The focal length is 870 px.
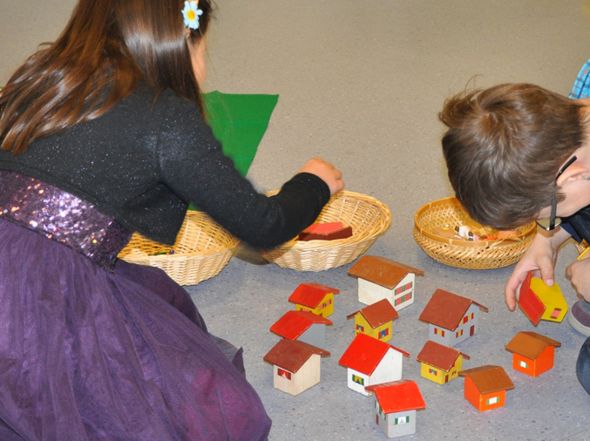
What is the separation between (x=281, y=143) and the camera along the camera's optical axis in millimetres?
2297

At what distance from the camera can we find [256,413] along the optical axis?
1.24 m

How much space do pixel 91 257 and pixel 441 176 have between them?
3.76 ft

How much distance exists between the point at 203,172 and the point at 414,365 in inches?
21.8

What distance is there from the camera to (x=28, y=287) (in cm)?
112

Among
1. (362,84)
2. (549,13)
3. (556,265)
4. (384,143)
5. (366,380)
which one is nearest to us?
(366,380)

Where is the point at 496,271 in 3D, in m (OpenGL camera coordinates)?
(0.40, -0.10, -1.73)

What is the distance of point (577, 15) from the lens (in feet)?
10.7

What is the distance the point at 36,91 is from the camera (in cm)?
111

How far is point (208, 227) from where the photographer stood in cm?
182

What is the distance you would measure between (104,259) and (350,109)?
1439 millimetres

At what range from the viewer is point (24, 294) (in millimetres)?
1120

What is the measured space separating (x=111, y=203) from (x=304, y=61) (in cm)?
185

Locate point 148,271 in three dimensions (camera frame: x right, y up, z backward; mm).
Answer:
(-239, -83, -1418)

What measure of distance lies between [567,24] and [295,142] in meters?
1.38

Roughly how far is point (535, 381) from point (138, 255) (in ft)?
2.39

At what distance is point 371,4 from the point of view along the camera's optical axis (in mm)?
3451

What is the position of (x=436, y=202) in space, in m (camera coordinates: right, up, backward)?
(0.30, 0.04, -1.84)

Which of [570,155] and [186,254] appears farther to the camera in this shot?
[186,254]

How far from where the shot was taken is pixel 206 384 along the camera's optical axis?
122 centimetres

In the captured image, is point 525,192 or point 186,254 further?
point 186,254

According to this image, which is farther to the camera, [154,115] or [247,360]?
[247,360]

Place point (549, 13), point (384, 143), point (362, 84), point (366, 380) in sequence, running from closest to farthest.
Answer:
point (366, 380)
point (384, 143)
point (362, 84)
point (549, 13)
